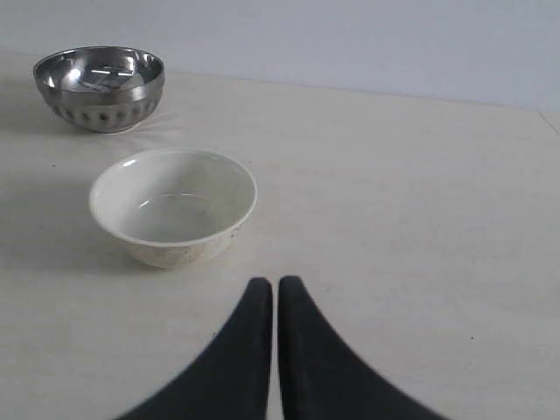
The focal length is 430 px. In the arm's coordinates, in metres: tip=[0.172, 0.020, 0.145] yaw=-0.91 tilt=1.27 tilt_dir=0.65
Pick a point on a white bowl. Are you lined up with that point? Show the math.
White bowl: at (173, 206)
Where the gripper would land if lowered straight down: below the image
Gap right in the image ≈ -0.084 m
Gap up in the image ≈ 0.232 m
Image right, in the arm's axes = (cos(yaw), sin(yaw)) = (cos(-0.91), sin(-0.91)) = (0.614, -0.790)
Image up, in the arm's axes = (-sin(yaw), cos(yaw)) = (0.790, 0.614)
Move = gap right × image right + gap up × image up = -0.084 × (0.614, -0.790) + 0.232 × (0.790, 0.614) = (0.132, 0.209) m
Goal = tip + move = (0.172, 0.020) + (0.132, 0.209) = (0.304, 0.229) m
Length of the move = √(0.132² + 0.209²) = 0.247 m
Lined up (within 0.02 m)? 0.247 ≥ 0.02, so no
